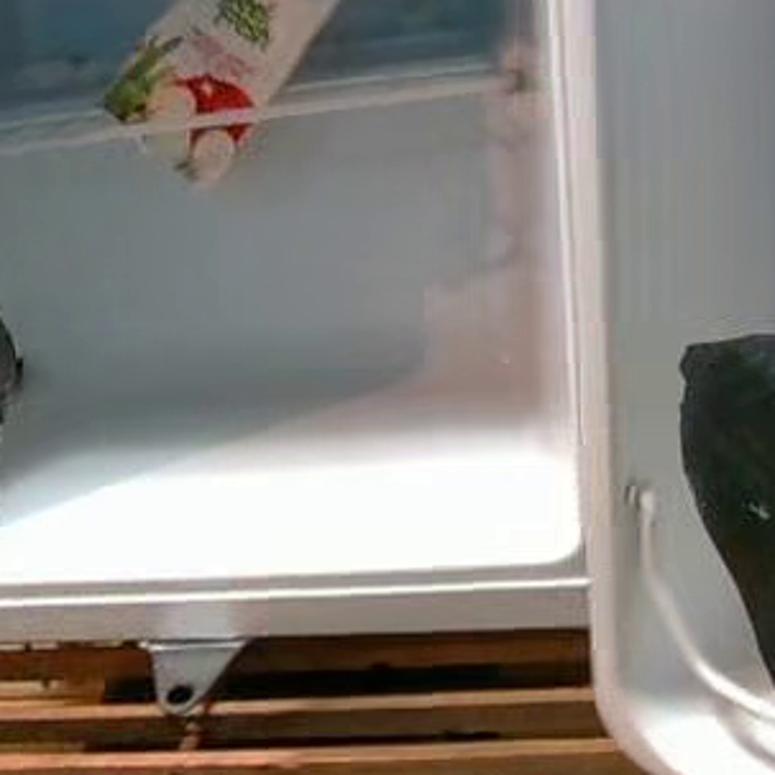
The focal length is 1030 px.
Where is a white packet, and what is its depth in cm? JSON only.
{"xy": [216, 52], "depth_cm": 53.6}
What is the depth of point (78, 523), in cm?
52.0
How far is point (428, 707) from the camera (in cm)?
44.7
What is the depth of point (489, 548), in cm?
44.1
